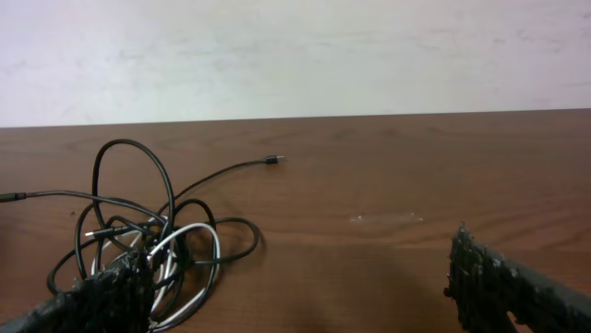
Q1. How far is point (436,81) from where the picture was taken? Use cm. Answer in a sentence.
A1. The depth is 55.5 centimeters.

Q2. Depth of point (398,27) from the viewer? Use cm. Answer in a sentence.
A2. It's roughly 51.3 centimeters from the lens.

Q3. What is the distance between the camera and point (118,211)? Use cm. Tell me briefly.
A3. Around 39.9 centimeters.

